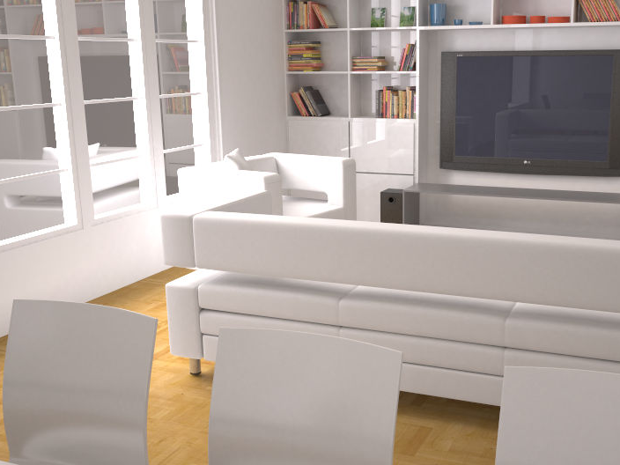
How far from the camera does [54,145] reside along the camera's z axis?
16.5ft

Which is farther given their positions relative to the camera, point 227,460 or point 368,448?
point 227,460

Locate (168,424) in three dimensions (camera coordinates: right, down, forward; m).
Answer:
(-0.62, 0.85, 3.48)

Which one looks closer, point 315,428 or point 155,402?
point 315,428

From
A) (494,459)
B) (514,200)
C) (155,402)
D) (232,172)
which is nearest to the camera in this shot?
(494,459)

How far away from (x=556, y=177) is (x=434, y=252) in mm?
4122

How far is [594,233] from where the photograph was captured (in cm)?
683

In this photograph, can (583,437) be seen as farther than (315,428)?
No

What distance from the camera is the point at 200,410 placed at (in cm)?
360

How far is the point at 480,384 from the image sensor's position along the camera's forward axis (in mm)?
3261

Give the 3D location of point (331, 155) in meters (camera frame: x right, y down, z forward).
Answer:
(0.21, -0.74, 7.54)

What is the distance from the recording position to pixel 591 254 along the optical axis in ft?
9.65

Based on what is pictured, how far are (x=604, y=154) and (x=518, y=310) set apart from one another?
154 inches

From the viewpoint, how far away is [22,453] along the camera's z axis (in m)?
2.22

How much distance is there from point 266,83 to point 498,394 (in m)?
4.70

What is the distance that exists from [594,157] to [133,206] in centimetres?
389

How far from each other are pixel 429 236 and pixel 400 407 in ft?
2.82

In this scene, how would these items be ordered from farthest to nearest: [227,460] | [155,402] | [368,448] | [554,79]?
[554,79]
[155,402]
[227,460]
[368,448]

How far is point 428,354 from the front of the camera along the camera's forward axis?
11.0 ft

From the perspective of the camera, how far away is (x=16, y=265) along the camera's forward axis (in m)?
4.75

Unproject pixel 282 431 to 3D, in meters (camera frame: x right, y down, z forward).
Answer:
(-0.07, 0.47, 1.85)

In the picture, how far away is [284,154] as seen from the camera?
6139 millimetres

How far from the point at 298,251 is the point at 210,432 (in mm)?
1659
